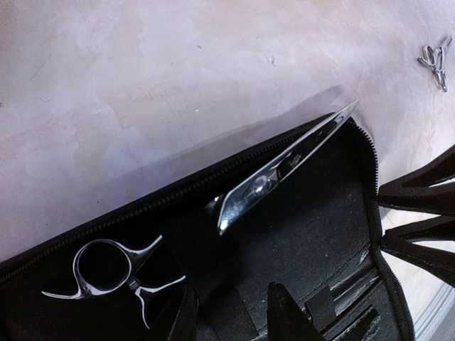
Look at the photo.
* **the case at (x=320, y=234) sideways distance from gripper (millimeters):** 48 to the right
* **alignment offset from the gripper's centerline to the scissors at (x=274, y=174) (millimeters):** 18 to the right, 39 up
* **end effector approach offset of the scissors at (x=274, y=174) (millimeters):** 32
